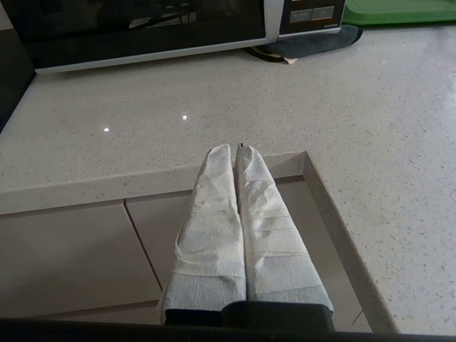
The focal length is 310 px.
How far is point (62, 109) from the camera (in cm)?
46.1
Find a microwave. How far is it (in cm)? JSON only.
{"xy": [79, 33], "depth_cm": 43.9}
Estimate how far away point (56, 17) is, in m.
0.421
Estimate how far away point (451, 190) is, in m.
0.278
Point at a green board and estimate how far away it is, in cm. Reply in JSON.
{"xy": [422, 14], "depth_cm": 51.1}
